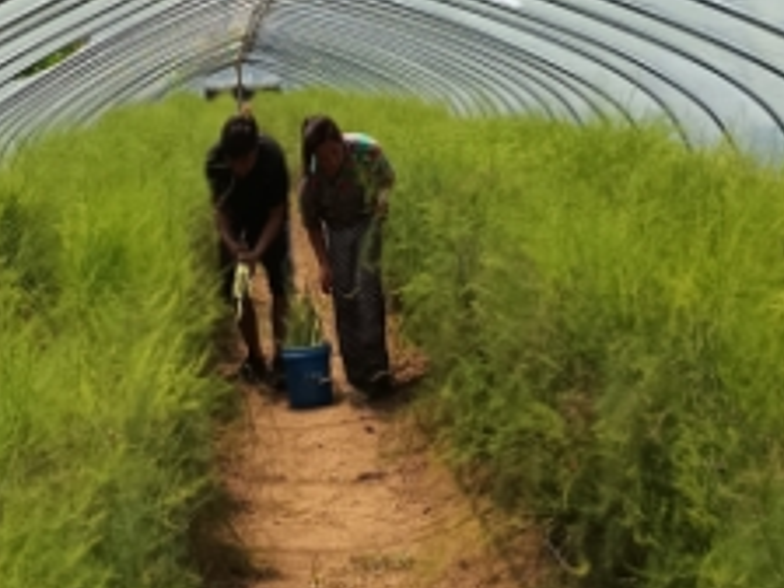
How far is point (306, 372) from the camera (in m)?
8.086
